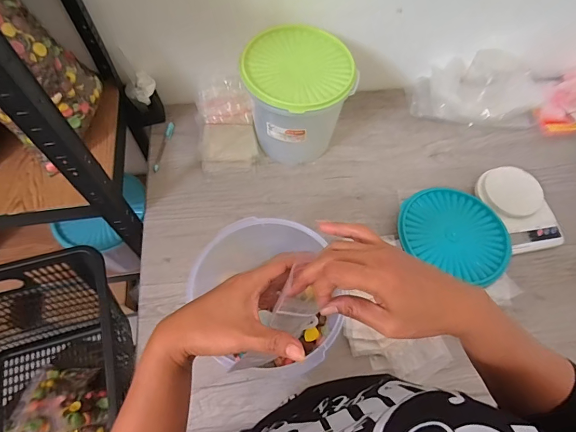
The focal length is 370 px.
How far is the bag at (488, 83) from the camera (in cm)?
84.9
